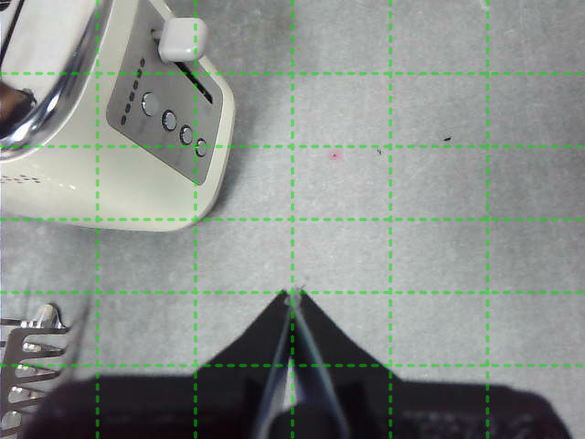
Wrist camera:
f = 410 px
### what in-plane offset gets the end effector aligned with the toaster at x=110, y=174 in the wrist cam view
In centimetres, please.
Adjust 11.0 cm to the left and 0.9 cm up.

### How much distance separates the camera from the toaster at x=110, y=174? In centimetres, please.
The toaster at x=110, y=174 sits about 24.2 cm away.

